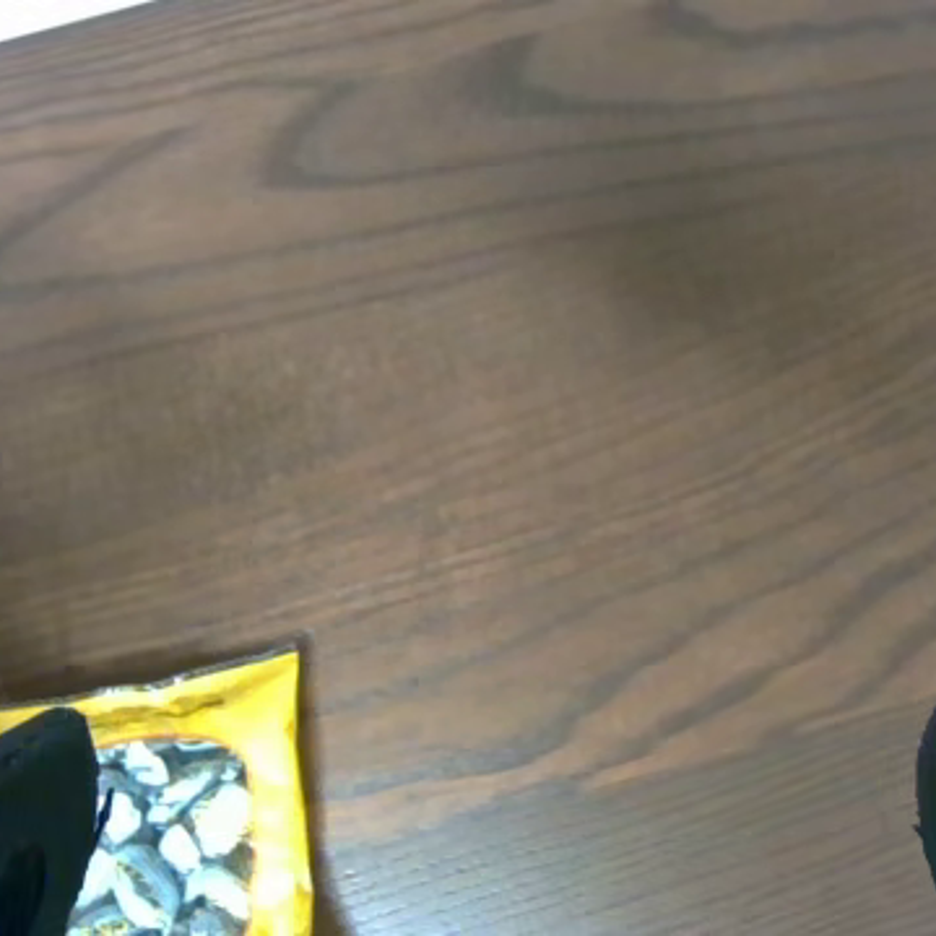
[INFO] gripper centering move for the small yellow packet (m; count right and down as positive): [-0.093, +0.153]
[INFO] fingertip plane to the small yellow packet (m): 0.113
